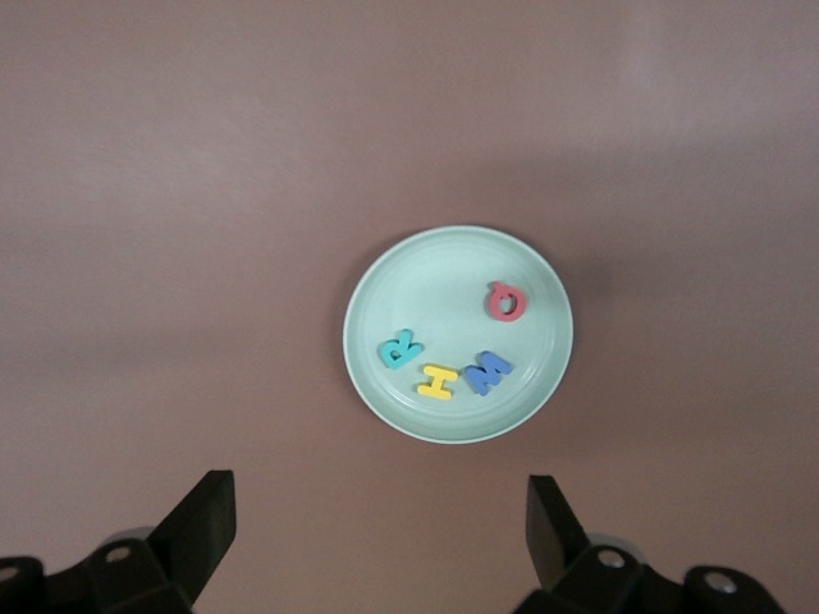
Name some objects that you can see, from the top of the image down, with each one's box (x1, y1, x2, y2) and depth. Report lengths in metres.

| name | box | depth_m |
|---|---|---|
| light green plate | [343, 226, 573, 444] | 0.439 |
| red letter | [488, 281, 527, 322] | 0.438 |
| blue letter | [463, 350, 513, 397] | 0.457 |
| yellow letter | [417, 365, 458, 400] | 0.457 |

